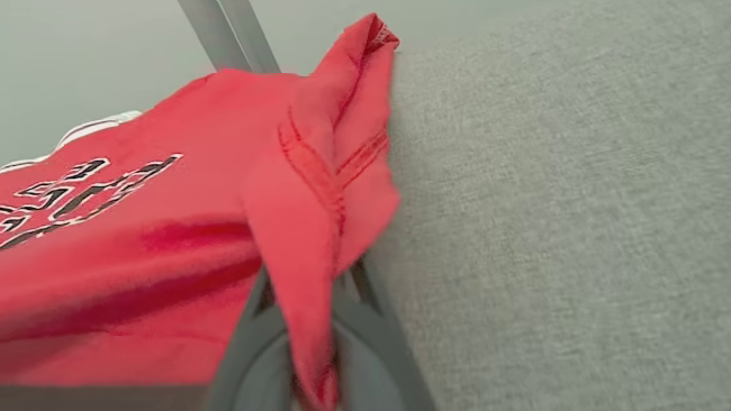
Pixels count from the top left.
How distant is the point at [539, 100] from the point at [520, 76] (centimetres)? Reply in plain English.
roughly 2.5 centimetres
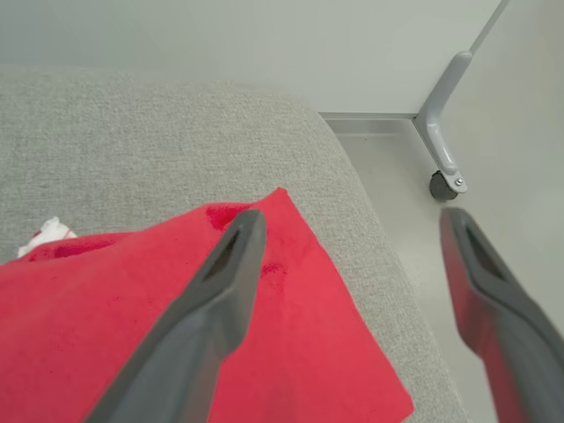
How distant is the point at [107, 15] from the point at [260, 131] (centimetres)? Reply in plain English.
roughly 35.6 centimetres
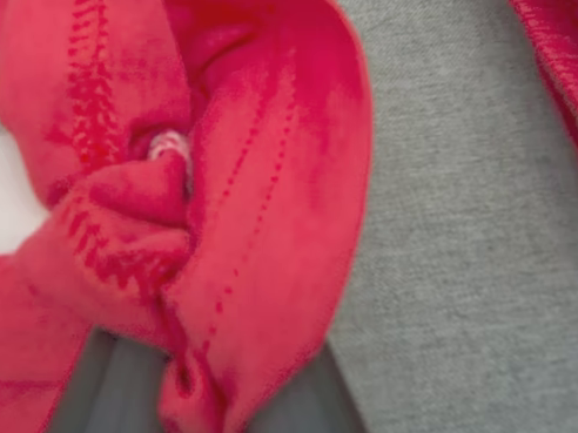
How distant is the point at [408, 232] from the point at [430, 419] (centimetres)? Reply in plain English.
roughly 3.8 centimetres
